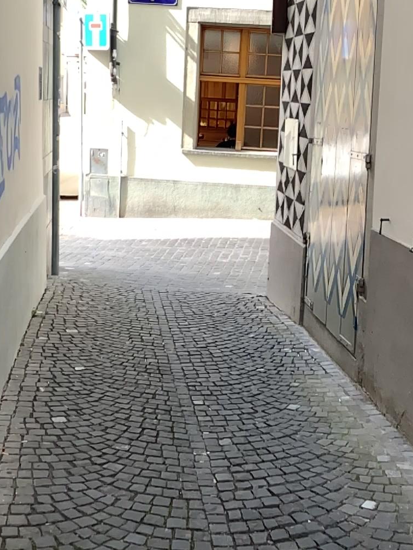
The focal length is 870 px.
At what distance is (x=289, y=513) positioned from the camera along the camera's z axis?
11.8 feet

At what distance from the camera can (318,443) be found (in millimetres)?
4363

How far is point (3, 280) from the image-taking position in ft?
15.7

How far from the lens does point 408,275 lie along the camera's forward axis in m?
4.38

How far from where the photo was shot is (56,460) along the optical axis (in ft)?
13.0

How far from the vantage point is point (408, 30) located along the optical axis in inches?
172

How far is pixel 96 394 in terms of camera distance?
4.91m

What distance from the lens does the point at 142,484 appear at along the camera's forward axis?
3.79m

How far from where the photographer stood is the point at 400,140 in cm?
444
